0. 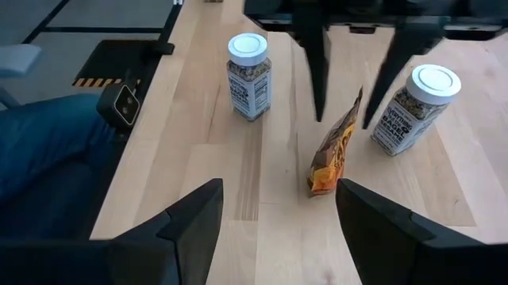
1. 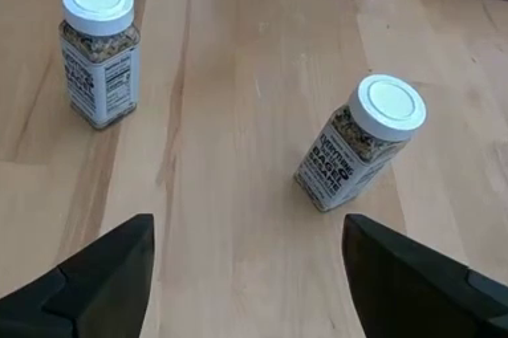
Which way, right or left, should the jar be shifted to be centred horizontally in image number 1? right
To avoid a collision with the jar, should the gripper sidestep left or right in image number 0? left
